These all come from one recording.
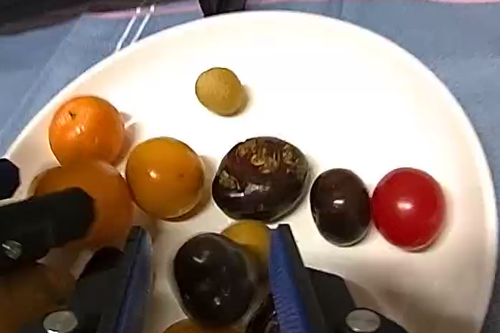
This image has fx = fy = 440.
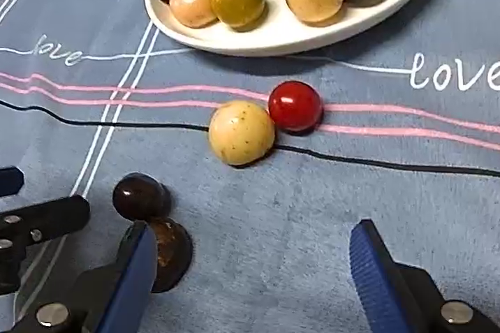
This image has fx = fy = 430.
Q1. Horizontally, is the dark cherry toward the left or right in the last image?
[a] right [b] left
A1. b

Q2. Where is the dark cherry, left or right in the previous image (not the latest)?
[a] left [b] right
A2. b

